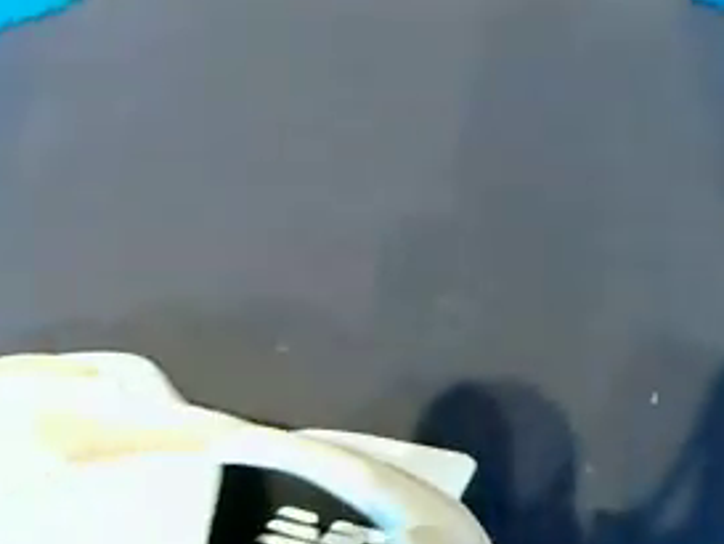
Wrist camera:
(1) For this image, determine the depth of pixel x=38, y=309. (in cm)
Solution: 26 centimetres
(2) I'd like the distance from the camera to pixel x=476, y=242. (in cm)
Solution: 24 centimetres
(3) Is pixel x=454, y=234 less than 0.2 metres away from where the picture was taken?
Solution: no
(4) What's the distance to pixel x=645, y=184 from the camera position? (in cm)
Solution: 24 centimetres
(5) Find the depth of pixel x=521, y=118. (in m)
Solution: 0.26 metres
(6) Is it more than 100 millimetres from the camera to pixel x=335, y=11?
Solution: yes
